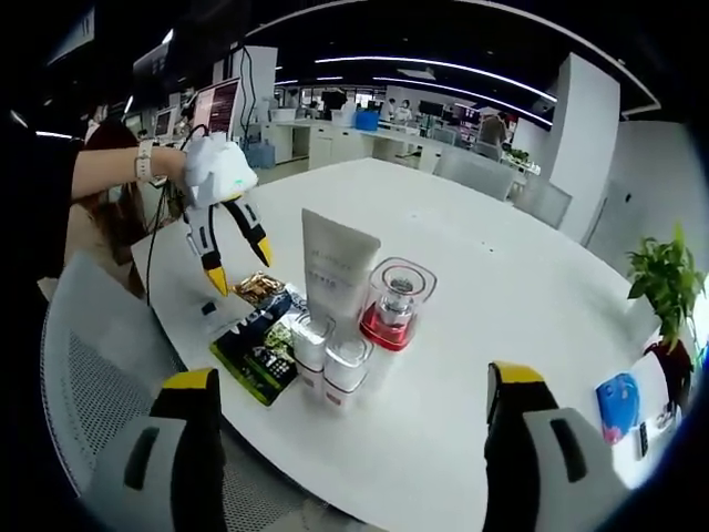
the spot at pixel (391,283) camera range (cm): 13.8
how much farther the spot at pixel (463,261) is than the spot at pixel (541,344) (cm): 17.3
nearer to lens (the spot at pixel (425,239) / the spot at pixel (274,105)): spot at pixel (425,239)
